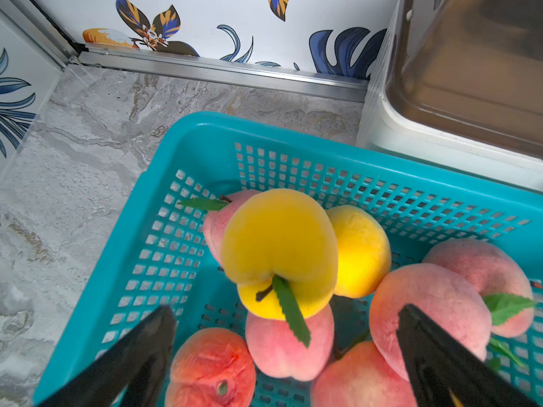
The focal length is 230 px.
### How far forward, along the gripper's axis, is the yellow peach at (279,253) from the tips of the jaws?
about 3.9 centimeters

